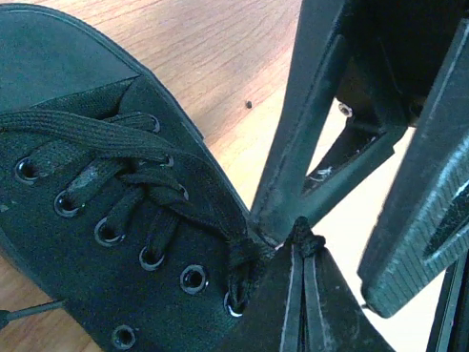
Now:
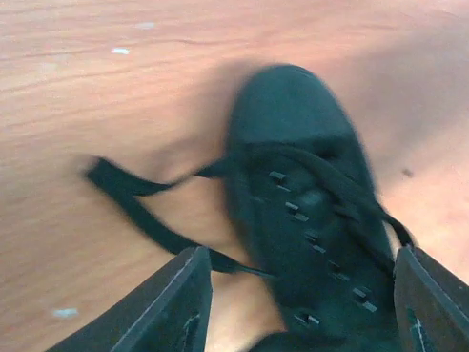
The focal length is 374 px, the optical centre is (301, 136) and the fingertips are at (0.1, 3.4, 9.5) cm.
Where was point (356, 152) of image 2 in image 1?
[156, 97]
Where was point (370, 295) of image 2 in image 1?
[201, 272]
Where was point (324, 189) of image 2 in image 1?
[104, 159]
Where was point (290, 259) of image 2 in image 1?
[78, 270]
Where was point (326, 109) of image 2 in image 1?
[89, 53]
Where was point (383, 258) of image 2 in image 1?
[213, 220]
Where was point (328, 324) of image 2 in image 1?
[157, 333]
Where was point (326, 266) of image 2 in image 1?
[138, 259]
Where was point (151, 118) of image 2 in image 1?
out of view
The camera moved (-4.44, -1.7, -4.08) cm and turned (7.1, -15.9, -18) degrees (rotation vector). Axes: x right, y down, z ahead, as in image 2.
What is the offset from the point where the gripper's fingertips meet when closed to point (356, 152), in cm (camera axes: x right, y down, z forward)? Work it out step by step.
In image 1: (156, 97)
Lens distortion: small
With the camera's turn undone = (156, 97) rotated by (-7.1, 15.9, 18) degrees = (276, 120)
Parallax in x = 276 - 356 = -80 px
Pixels from centre = 276 - 301 = -25 px
Depth = (focal length * move right - pixels from centre * move ahead) / parallax = (374 * (-4.44) - (-25) * (-4.08)) / (-80) = (-1660.56 - 102) / (-80) = -1762.56 / (-80) = 22.0 cm
Right of the camera = (x - centre x) * depth / focal length = (356 - 301) * 22.0 / 374 = 3.2 cm
Down from the camera = (y - centre y) * depth / focal length = (152 - 136) * 22.0 / 374 = 0.9 cm
Offset = (right, down, depth) - fingertips = (3.2, 0.9, 22.0) - (0.1, 3.4, 9.5) = (3.1, -2.5, 12.5) cm
Is that point where the fingertips would close? no
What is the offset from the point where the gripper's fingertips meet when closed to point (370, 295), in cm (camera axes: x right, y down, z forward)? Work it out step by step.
In image 1: (201, 272)
Lens distortion: small
With the camera's turn undone = (201, 272) rotated by (-7.1, 15.9, 18) degrees = (259, 296)
Parallax in x = 259 - 370 = -111 px
Pixels from centre = 259 - 301 = -42 px
Depth = (focal length * move right - pixels from centre * move ahead) / parallax = (374 * (-4.44) - (-42) * (-4.08)) / (-111) = (-1660.56 - 171.36) / (-111) = -1831.92 / (-111) = 16.5 cm
Right of the camera = (x - centre x) * depth / focal length = (370 - 301) * 16.5 / 374 = 3.0 cm
Down from the camera = (y - centre y) * depth / focal length = (295 - 136) * 16.5 / 374 = 7.0 cm
Offset = (right, down, depth) - fingertips = (3.0, 7.0, 16.5) - (0.1, 3.4, 9.5) = (2.9, 3.6, 7.0) cm
Is that point where the fingertips would close? no
